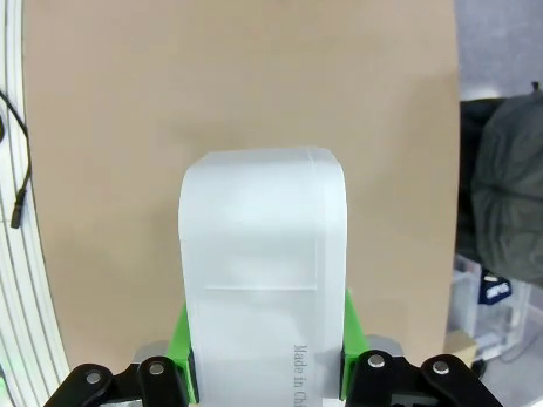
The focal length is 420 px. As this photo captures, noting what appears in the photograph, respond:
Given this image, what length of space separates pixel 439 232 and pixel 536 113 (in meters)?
0.28

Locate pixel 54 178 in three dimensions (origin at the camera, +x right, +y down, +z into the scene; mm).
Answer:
(-270, -30, 487)

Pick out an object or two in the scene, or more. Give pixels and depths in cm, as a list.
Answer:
- unwrapped clock [262, 279]: 10.8 cm

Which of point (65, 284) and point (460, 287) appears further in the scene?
point (460, 287)

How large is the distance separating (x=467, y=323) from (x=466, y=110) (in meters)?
1.24

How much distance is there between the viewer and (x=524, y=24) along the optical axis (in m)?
1.65

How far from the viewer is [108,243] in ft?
1.70

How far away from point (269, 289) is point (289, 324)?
0.040ft

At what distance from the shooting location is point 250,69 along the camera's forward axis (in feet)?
1.69

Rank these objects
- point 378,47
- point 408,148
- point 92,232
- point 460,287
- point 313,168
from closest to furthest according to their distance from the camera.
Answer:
point 313,168 < point 92,232 < point 378,47 < point 408,148 < point 460,287

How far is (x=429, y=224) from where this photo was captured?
619 millimetres

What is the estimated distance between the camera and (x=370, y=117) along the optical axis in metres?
0.56

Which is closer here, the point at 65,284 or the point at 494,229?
the point at 65,284

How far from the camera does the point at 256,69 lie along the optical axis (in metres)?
0.52

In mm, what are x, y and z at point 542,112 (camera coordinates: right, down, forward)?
(461, -152, 616)

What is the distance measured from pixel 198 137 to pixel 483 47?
5.247 feet

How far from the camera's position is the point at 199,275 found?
0.11 m

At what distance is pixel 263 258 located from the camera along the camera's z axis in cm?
10.6
